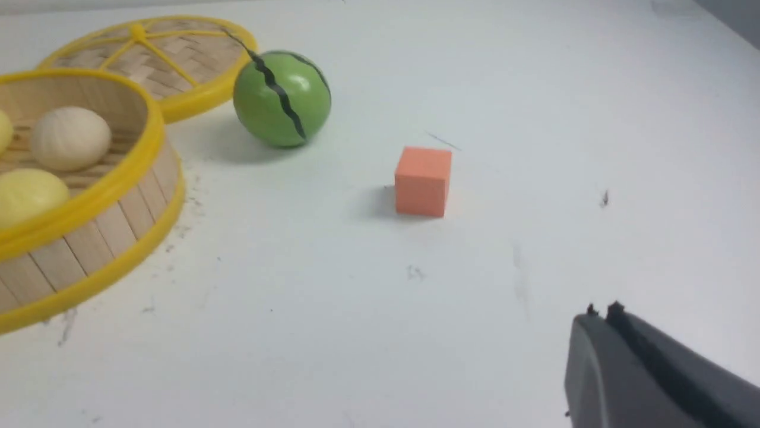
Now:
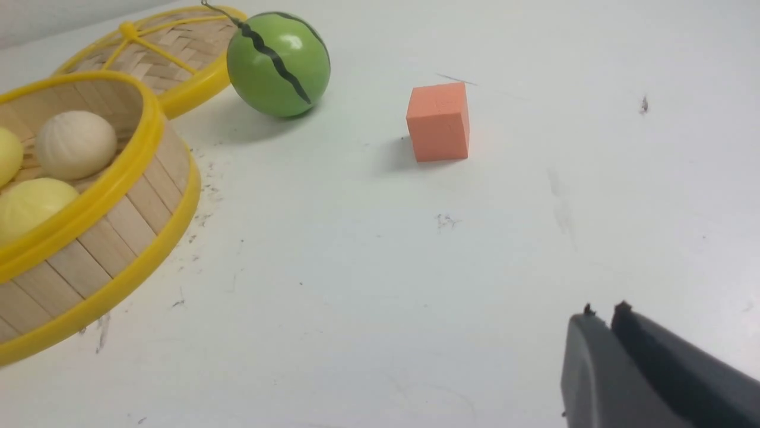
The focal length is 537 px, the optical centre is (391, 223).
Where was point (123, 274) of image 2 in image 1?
[98, 274]
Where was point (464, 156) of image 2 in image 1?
[440, 215]
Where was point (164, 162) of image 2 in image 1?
[158, 173]
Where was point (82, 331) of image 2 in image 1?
[46, 322]
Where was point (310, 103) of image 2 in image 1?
[304, 138]
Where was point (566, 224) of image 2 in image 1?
[522, 297]
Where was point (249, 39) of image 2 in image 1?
[261, 73]
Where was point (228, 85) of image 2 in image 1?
[226, 105]
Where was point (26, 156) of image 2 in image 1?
[15, 137]
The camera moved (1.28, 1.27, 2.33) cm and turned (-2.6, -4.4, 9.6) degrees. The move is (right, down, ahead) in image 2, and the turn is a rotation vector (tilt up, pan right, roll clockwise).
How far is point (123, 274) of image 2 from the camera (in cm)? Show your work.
In image 1: (98, 274)
Lens distortion: small
Corrected for the turn = (98, 274) rotated by (2.6, 4.4, -9.6) degrees = (161, 291)
Disparity in x = 161 - 123 = 38 px
Pixels from centre = 161 - 391 = -230 px
Depth = (focal length × move right - pixels from centre × move ahead) / disparity = (537 × 1.28 - (-230) × 2.33) / 38 = (687.36 - (-535.9)) / 38 = 1223.26 / 38 = 32.2 cm
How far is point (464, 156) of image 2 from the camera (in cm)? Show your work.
In image 1: (440, 215)
Lens distortion: small
Corrected for the turn = (440, 215) rotated by (2.6, 4.4, -9.6) degrees = (478, 179)
Disparity in y = 179 - 156 = 23 px
Pixels from centre = 179 - 223 = -44 px
Depth = (focal length × move down - pixels from centre × move ahead) / disparity = (537 × 1.27 - (-44) × 2.33) / 23 = (681.99 - (-102.52)) / 23 = 784.51 / 23 = 34.1 cm
